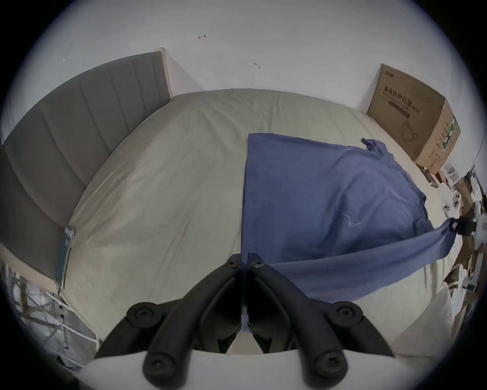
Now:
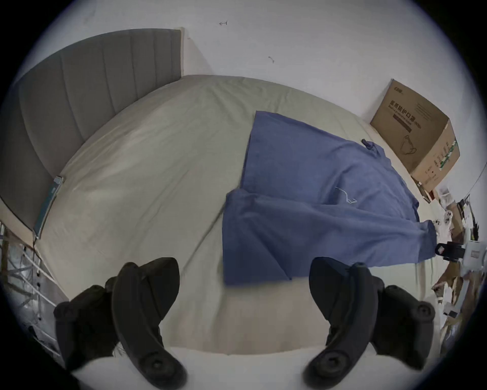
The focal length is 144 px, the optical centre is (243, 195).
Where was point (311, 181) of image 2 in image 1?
[312, 210]
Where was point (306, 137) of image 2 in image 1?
[304, 155]
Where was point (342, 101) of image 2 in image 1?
[335, 97]
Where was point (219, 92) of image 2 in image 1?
[209, 113]
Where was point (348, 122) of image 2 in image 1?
[345, 120]
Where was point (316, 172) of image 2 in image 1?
[317, 197]
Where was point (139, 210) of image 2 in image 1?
[153, 265]
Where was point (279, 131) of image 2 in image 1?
[275, 154]
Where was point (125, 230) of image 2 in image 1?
[145, 284]
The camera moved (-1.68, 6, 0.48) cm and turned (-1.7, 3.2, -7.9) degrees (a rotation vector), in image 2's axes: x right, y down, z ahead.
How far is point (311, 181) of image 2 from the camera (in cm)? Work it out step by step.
Match in image 1: (312, 210)
Lens distortion: too large to triangulate
Estimated depth ≈ 24.0 cm
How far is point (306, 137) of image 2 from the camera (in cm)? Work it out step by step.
Match in image 1: (304, 155)
Lens distortion: too large to triangulate
Estimated depth ≈ 33.3 cm
